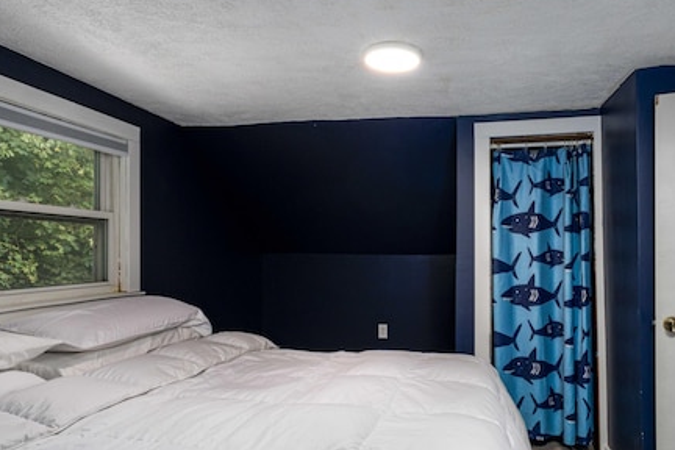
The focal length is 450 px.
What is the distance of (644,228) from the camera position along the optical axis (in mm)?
2072

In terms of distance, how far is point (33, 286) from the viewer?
2.46 m

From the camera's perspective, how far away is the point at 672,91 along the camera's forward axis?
2078 millimetres

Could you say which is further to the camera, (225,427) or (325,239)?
(325,239)

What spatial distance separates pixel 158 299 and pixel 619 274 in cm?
259

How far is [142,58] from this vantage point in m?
2.30

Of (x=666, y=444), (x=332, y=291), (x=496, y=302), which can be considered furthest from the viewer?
(x=332, y=291)

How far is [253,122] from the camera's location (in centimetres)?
335

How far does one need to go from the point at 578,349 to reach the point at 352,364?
5.28ft

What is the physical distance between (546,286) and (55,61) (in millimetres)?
2993

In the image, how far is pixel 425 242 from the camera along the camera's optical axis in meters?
3.92

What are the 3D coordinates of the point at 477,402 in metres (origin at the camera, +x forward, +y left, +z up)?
(1.51, -0.50, -0.63)

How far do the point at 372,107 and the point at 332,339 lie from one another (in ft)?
7.60

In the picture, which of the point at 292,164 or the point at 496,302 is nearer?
the point at 496,302

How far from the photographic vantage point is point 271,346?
2652mm

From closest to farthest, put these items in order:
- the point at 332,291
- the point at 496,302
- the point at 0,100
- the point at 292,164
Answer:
the point at 0,100, the point at 496,302, the point at 292,164, the point at 332,291

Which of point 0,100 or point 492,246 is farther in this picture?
point 492,246

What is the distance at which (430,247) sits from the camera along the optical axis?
13.0 ft

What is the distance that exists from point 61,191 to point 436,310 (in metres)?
2.89

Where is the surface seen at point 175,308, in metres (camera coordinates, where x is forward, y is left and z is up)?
(2.55, 0.87, -0.47)

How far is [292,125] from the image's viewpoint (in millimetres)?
3315

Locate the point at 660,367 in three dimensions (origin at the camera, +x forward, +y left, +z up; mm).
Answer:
(1946, -1542, -682)

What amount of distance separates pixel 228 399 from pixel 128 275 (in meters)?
1.56
